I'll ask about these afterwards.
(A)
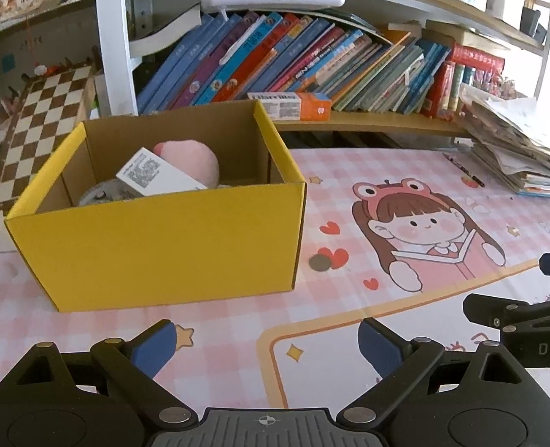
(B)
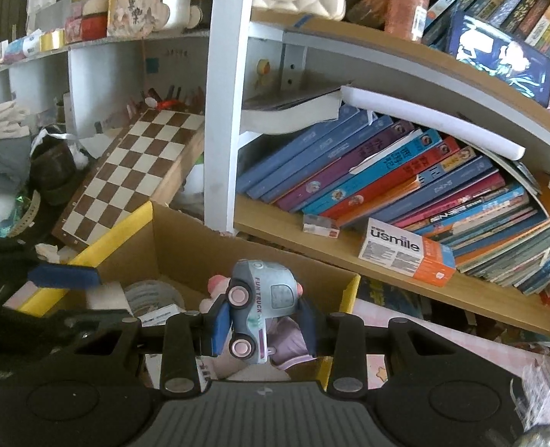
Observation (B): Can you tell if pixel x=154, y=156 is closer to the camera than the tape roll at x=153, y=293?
No.
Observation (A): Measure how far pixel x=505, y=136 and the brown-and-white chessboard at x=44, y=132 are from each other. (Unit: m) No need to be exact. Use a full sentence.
The straight-line distance between pixel x=505, y=136 and the brown-and-white chessboard at x=44, y=132 is 0.79 meters.
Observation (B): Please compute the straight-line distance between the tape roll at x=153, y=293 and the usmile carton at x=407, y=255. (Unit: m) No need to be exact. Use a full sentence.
The distance of the tape roll at x=153, y=293 from the usmile carton at x=407, y=255 is about 0.33 meters.
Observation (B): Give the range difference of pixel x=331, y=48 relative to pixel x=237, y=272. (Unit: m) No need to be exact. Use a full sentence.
Seen from the camera, pixel x=331, y=48 lies further off than pixel x=237, y=272 by about 0.21 meters.
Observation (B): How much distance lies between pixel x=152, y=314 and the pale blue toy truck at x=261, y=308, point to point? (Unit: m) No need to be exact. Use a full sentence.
Measured point to point, pixel x=152, y=314 and the pale blue toy truck at x=261, y=308 are 0.12 meters apart.
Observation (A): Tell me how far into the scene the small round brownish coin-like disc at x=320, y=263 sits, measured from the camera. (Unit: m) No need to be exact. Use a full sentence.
Relative to the camera, the small round brownish coin-like disc at x=320, y=263 sits at a depth of 0.33 meters.
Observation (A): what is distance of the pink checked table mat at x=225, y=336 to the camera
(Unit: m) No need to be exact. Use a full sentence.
The estimated depth of the pink checked table mat at x=225, y=336 from the camera is 0.25 meters.
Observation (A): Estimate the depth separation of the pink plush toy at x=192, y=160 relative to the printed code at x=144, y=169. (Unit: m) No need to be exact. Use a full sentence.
Depth-wise, the pink plush toy at x=192, y=160 exceeds the printed code at x=144, y=169 by 0.07 meters.
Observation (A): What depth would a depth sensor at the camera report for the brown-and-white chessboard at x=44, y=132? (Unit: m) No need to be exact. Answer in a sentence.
The camera's distance to the brown-and-white chessboard at x=44, y=132 comes out to 0.37 meters.
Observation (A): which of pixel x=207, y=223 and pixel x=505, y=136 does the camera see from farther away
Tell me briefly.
For pixel x=207, y=223 versus pixel x=505, y=136, the deeper object is pixel x=505, y=136.
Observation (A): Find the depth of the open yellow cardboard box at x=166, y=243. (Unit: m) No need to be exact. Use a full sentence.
The camera depth at the open yellow cardboard box at x=166, y=243 is 0.23 meters.
